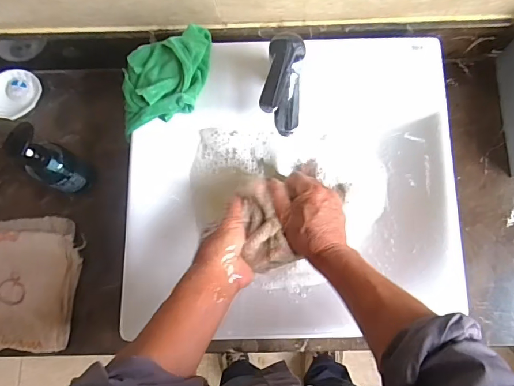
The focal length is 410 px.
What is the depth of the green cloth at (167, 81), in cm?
61.6
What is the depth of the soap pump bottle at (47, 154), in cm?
66.7
